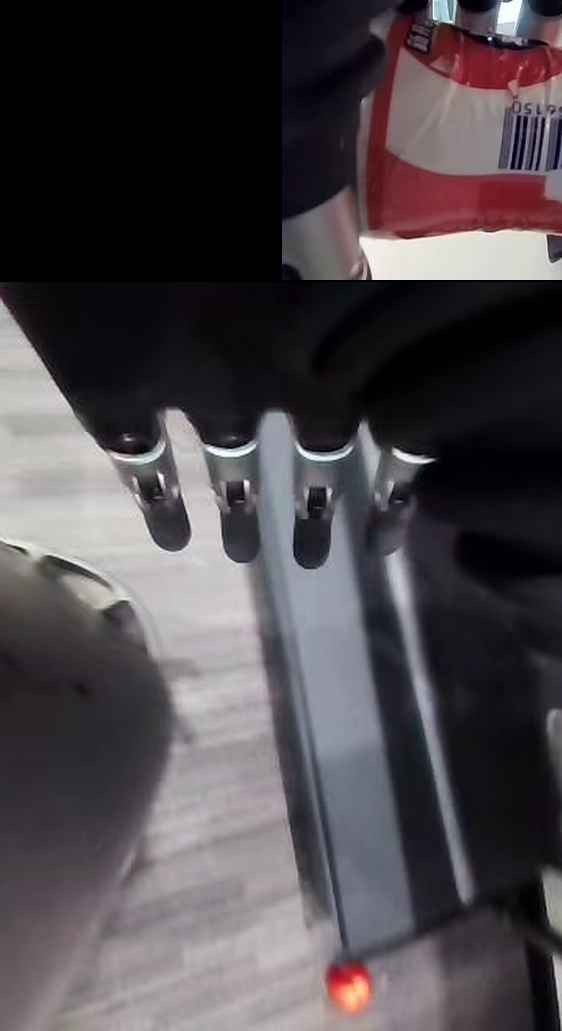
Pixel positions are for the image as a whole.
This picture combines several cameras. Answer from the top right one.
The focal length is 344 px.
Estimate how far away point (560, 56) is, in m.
0.096
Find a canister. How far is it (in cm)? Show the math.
Pixel: (545, 149)
Opposite edges: (534, 229), (552, 47)
Size in pixels = sqrt((552 - 534)^2 + (229 - 47)^2) = 183 px
True size: about 5.1 cm
Depth = focal length * true size / size in pixels = 344 * 5.1 / 183 = 9.6 cm
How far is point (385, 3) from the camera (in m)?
0.062
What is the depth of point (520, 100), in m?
0.091
